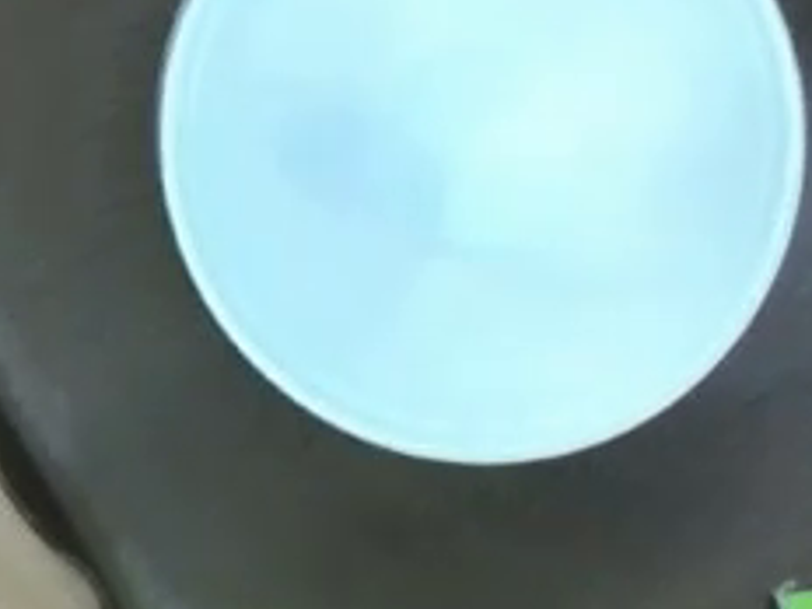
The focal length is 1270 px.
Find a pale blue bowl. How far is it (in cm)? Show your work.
Position in the image: (484, 82)
Edge pixels: (162, 136), (803, 136)
Size in the image = 803 − 162 = 641 px
Physical size ≈ 12.5 cm
Depth = focal length × physical size / size in the image = 1270 × 12.5 / 641 = 24.8 cm
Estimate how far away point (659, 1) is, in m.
0.239
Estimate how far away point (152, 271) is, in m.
0.277
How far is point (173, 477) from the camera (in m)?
0.281
